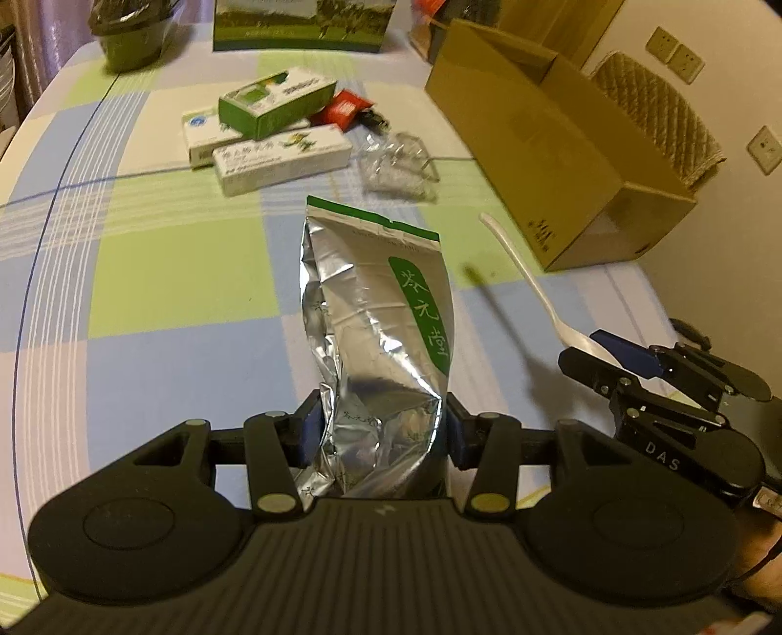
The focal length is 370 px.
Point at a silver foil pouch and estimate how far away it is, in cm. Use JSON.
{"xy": [376, 289], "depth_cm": 14.1}
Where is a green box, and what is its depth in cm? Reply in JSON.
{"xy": [259, 109], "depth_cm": 27.2}
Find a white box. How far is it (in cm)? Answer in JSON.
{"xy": [245, 166], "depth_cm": 27.8}
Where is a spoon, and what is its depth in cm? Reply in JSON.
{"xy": [574, 338], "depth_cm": 21.1}
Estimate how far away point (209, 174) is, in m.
0.30
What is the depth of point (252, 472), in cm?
7.1
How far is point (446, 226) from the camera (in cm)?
33.8
